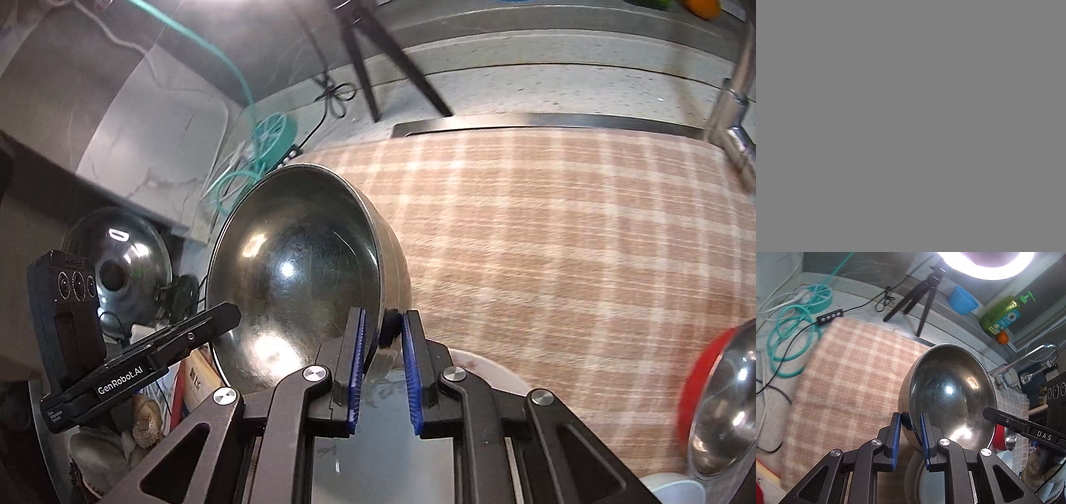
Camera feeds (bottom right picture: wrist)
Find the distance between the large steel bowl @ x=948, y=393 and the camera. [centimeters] approx. 18 centimeters
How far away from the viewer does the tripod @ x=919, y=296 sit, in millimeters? approx. 311 millimeters
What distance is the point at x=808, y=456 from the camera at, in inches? approx. 5 inches
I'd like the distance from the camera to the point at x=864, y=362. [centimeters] approx. 24 centimeters
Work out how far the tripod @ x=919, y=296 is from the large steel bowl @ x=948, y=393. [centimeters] approx. 27 centimeters
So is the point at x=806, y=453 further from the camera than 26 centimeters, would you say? no
